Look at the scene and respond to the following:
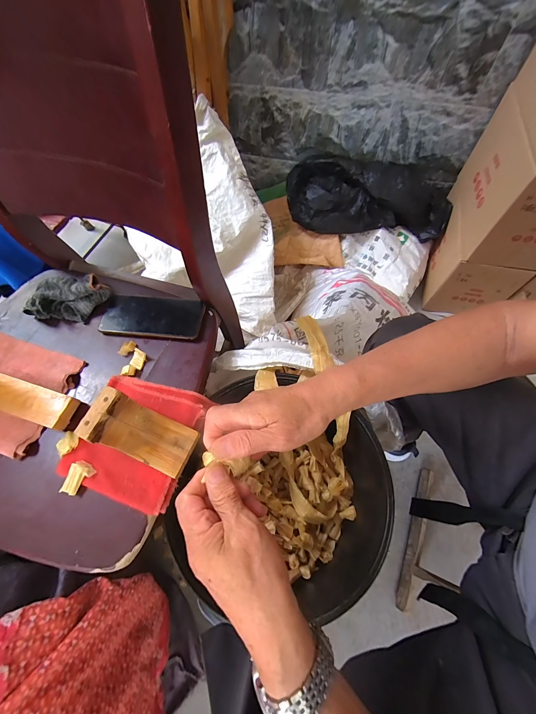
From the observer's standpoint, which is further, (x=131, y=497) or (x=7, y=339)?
(x=7, y=339)

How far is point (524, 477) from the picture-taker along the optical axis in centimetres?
33.7

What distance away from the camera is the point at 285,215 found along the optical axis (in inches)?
39.41

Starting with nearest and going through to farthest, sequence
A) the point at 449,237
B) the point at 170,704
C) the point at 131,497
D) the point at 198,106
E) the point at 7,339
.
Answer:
the point at 131,497, the point at 7,339, the point at 170,704, the point at 198,106, the point at 449,237

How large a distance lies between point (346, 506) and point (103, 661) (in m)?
0.437

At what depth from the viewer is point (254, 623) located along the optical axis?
190mm

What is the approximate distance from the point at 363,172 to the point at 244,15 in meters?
0.483

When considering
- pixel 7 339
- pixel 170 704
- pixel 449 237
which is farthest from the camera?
pixel 449 237

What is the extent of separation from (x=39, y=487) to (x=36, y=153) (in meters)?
0.424

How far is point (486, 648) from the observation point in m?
0.306

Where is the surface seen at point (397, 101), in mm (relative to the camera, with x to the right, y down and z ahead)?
(385, -760, 803)

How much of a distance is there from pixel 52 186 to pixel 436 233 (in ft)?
3.444

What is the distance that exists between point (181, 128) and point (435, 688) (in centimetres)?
63.0

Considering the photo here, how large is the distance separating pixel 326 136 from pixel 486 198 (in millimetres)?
522

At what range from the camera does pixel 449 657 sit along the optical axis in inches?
12.29

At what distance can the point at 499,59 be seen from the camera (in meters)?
0.721

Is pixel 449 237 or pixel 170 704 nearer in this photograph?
pixel 170 704

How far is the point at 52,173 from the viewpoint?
35.8 cm

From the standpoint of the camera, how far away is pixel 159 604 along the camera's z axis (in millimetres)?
528

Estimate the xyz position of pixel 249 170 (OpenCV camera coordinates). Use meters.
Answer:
(-0.069, -0.714, 1.033)

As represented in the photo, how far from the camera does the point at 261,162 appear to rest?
3.262ft

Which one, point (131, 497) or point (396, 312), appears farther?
point (396, 312)

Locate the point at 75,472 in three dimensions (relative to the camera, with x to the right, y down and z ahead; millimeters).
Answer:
(-242, 146, 341)
